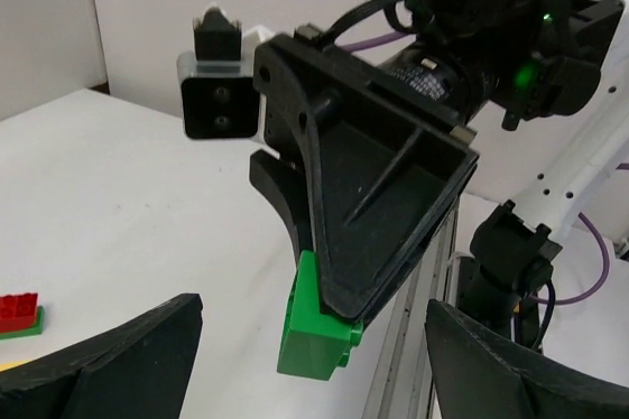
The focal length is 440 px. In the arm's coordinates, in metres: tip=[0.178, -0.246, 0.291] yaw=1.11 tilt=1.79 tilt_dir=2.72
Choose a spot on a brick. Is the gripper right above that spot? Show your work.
Brick: at (320, 324)
Where the gripper would land: (310, 309)
Gap right in the picture ≈ 0.002 m
Gap up in the picture ≈ -0.013 m
Picture right, in the arm's axes = (cos(yaw), sin(yaw)) = (cos(1.11), sin(1.11)) = (0.445, 0.896)
Picture up, in the arm's axes = (-sin(yaw), cos(yaw)) = (-0.896, 0.445)
Move = gap right * picture right + gap up * picture up = 0.002 * (0.445, 0.896) + (-0.013) * (-0.896, 0.445) = (0.013, -0.004) m
Target = tip + move = (0.178, -0.246) + (0.013, -0.004) = (0.191, -0.250) m
Distance to move = sqrt(0.013^2 + (-0.004)^2) = 0.014 m
Lined up (within 0.02 m)? 0.014 < 0.02, so yes
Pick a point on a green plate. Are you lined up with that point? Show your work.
Green plate: at (10, 334)
Where the gripper would land: (310, 309)
Gap right in the picture ≈ -0.267 m
Gap up in the picture ≈ 0.180 m (measured parallel to the ground, though from here the point appears below the landing spot)
Picture right, in the arm's axes = (cos(yaw), sin(yaw)) = (cos(1.11), sin(1.11)) = (0.445, 0.896)
Picture up, in the arm's axes = (-sin(yaw), cos(yaw)) = (-0.896, 0.445)
Move = gap right * picture right + gap up * picture up = -0.267 * (0.445, 0.896) + 0.180 * (-0.896, 0.445) = (-0.280, -0.159) m
Target = tip + move = (0.178, -0.246) + (-0.280, -0.159) = (-0.102, -0.405) m
Distance to move = sqrt((-0.280)^2 + (-0.159)^2) = 0.322 m
Lined up (within 0.02 m)? 0.322 >= 0.02, so no
